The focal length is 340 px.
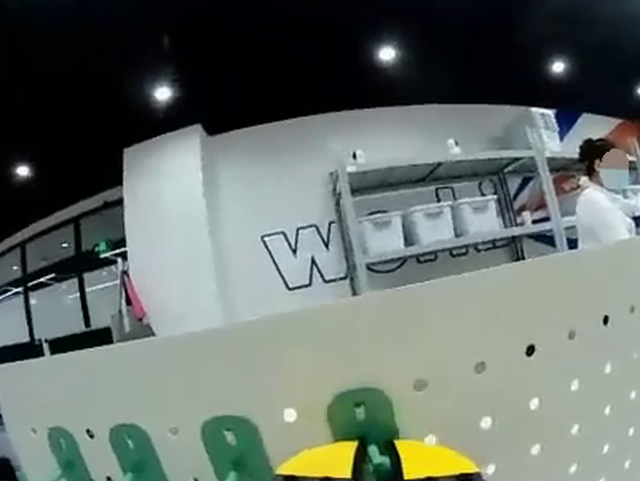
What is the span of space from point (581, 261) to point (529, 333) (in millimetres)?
46

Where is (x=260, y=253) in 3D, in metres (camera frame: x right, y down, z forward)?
(-0.462, 0.093, 2.608)

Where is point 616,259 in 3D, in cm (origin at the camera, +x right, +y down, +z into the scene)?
(14.8, 0.4, 12.2)

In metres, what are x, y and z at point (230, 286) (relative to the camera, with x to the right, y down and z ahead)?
(-0.706, 0.346, 2.568)

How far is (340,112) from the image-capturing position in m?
2.819

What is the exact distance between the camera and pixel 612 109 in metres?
2.879

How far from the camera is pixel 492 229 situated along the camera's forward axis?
2.026 m

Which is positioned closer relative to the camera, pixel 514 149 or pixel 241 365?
pixel 241 365

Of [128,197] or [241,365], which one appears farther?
[128,197]

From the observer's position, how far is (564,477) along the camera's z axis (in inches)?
4.18

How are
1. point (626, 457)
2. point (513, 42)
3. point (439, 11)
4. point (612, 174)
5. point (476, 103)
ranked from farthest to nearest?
point (476, 103), point (513, 42), point (439, 11), point (612, 174), point (626, 457)

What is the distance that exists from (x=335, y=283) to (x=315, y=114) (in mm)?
1527

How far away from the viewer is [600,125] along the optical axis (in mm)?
2878

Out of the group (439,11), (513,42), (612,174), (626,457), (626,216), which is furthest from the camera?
(513,42)

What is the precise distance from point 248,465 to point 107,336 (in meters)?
3.340

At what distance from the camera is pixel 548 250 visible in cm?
258.1

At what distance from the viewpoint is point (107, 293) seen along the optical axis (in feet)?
9.853

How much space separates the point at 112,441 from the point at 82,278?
3.875m

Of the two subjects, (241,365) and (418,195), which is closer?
(241,365)

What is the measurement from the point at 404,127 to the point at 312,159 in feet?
2.824

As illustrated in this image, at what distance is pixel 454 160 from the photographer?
2146 millimetres

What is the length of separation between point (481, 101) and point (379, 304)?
11.660 feet

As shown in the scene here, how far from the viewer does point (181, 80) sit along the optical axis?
7.977ft
